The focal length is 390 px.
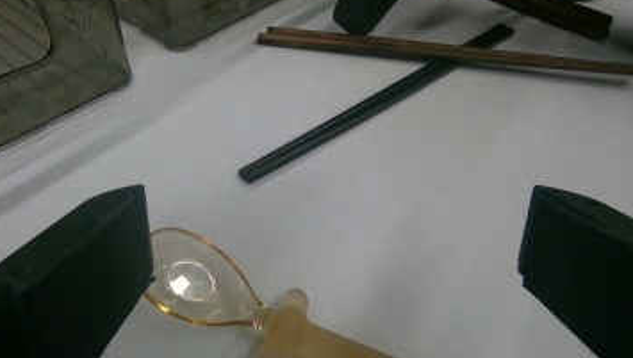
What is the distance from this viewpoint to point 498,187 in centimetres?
19.4

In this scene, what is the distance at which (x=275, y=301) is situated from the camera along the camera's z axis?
0.142 metres

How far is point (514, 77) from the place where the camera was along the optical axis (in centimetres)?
25.9

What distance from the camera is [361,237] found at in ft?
0.539

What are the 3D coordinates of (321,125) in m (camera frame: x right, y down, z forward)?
(0.003, -0.028, 0.201)

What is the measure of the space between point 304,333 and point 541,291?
0.240ft

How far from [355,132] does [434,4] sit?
0.174 m

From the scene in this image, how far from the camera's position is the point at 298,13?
27.4 cm

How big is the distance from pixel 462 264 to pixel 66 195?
167 millimetres

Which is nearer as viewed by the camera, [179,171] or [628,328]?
[628,328]

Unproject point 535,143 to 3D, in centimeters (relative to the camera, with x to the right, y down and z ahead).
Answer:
(12.2, -2.0, 21.9)

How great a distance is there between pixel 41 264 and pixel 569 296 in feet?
0.305

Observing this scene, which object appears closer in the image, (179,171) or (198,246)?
(198,246)

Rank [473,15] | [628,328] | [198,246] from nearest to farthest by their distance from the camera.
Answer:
[628,328]
[198,246]
[473,15]

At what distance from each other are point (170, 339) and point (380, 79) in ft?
0.594

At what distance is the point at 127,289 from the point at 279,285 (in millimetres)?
76

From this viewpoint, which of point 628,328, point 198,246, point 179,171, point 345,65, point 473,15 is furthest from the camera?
point 473,15

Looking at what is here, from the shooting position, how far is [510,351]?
0.143 metres

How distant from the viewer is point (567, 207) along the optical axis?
0.076 m

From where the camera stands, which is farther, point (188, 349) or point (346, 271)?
point (346, 271)

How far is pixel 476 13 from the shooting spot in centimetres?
31.0

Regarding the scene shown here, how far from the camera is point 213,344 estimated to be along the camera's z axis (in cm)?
12.8

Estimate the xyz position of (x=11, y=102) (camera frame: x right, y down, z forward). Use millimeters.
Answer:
(-128, -32, 155)
